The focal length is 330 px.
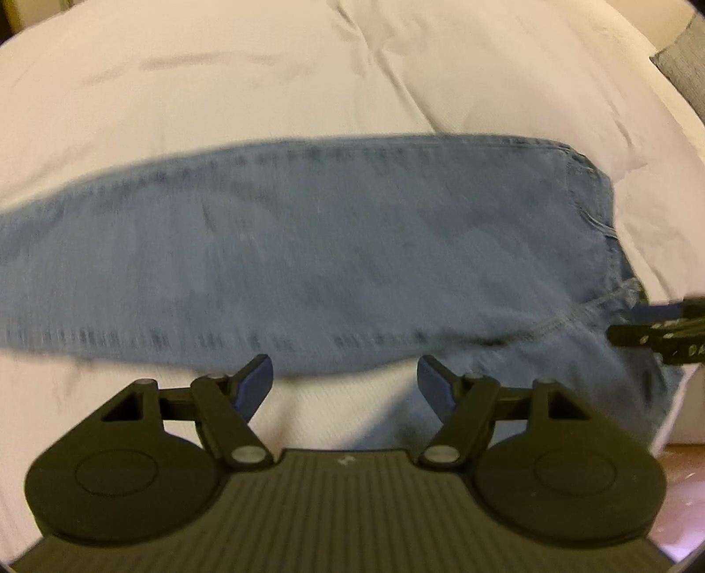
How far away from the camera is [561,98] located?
362 mm

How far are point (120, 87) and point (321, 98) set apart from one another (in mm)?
279

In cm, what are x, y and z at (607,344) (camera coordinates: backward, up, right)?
(-26.9, -6.5, 28.0)

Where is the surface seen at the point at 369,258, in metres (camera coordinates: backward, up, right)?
(-0.269, 0.021, 0.017)

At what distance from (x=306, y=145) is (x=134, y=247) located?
0.189 m

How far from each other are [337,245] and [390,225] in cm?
5.1

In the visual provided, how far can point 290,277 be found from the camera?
0.256m

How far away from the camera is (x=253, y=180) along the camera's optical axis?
27.5 cm

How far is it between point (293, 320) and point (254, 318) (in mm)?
31

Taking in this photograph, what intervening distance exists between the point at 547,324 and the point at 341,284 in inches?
7.88

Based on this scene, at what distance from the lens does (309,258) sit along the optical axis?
0.861 ft

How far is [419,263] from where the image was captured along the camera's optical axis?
0.273 m

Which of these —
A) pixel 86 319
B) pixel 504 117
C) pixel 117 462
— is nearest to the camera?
pixel 117 462

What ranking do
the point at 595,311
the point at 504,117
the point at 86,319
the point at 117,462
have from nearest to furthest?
the point at 117,462
the point at 86,319
the point at 595,311
the point at 504,117

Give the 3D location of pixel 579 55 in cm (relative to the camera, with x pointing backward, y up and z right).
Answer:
(-41.0, 45.8, 46.3)

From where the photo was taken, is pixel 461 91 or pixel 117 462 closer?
pixel 117 462

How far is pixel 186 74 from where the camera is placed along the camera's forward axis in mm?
327

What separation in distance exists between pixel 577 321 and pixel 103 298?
1.489 ft

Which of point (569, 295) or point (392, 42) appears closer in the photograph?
point (569, 295)

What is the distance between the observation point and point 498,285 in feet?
0.906

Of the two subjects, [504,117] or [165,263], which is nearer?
[165,263]

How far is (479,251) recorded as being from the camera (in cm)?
28.6

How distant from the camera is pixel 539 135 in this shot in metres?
0.351
